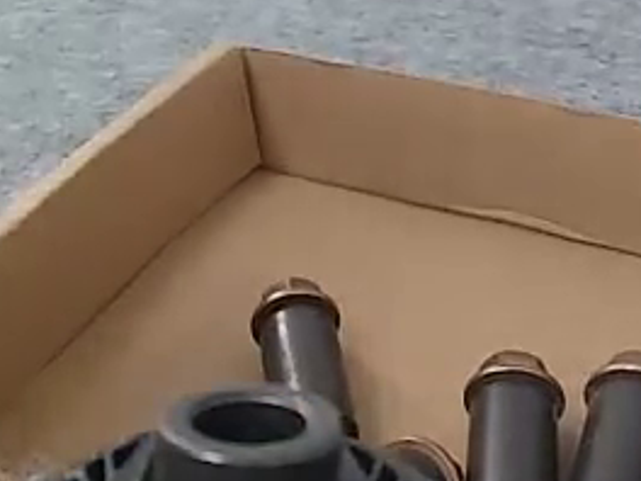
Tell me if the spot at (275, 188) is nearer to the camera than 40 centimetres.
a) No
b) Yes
b) Yes

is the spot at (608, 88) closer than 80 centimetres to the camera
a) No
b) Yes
b) Yes

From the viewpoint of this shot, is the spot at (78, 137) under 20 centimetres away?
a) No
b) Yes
a) No

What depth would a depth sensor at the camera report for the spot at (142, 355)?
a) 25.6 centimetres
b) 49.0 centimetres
a) 25.6 centimetres

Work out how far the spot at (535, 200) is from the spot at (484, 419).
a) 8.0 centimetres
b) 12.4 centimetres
a) 8.0 centimetres

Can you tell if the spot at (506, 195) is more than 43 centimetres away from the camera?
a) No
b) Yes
a) No

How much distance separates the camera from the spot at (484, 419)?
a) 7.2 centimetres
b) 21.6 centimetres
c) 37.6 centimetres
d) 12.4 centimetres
b) 21.6 centimetres

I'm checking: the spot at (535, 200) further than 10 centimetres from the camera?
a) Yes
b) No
a) Yes

